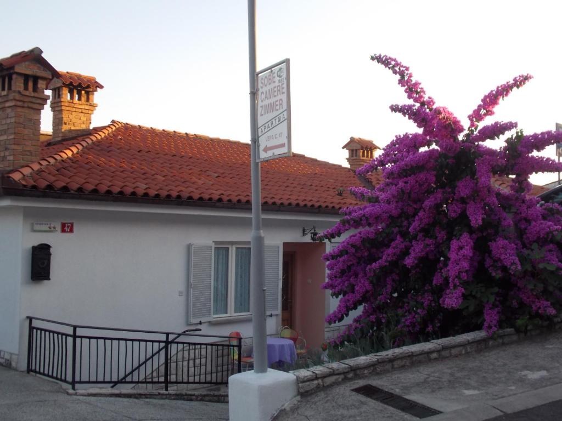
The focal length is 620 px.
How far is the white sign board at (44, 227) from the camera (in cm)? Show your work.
Endpoints: (31, 227), (57, 227)
True span: about 38.4 cm
Span in the image = 57 - 31 = 26 px
Distance from the camera = focal length * true span / span in the image = 620 * 38.4 / 26 = 915.7 cm
